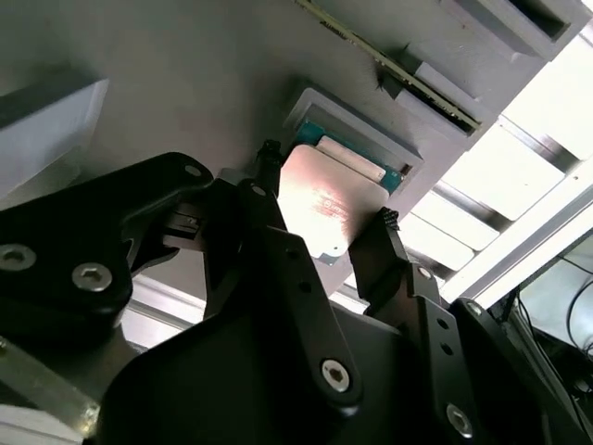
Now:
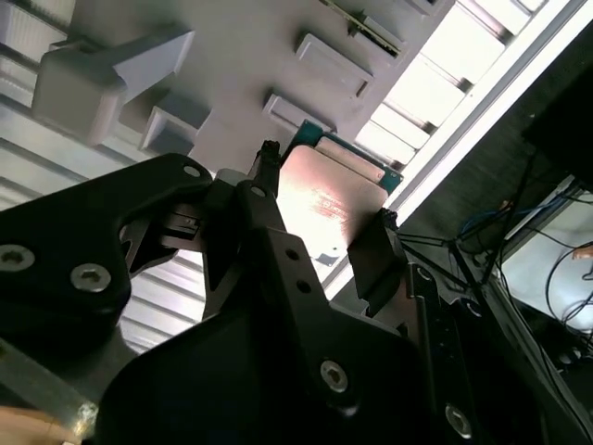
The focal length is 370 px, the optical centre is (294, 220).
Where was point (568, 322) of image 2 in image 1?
[590, 351]
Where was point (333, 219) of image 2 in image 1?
moved
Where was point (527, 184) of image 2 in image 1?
hidden
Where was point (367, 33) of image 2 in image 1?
[419, 92]
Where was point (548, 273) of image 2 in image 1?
[571, 300]
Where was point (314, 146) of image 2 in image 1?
moved
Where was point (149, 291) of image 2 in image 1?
hidden
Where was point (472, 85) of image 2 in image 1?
[577, 162]
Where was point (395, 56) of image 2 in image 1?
[468, 131]
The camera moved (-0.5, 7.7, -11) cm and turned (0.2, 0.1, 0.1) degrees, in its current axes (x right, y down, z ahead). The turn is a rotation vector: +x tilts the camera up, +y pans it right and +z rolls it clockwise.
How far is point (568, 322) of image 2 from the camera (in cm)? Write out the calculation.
In image 1: (590, 351)
Lens distortion: small
Corrected for the turn = (590, 351) rotated by (-0.2, -0.1, -0.1) degrees = (590, 352)
Parallax in y = 352 - 322 = 30 px
Pixels from centre = 352 - 220 = 132 px
Depth = (focal length * move down - pixels from centre * move ahead) / parallax = (370 * 7.7 - 132 * (-11)) / 30 = (2849 - (-1452)) / 30 = 4301 / 30 = 143.4 cm
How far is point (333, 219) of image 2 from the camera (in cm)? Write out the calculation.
In image 1: it moved, so can't triangulate
Depth by eye ≈ 14.7 cm
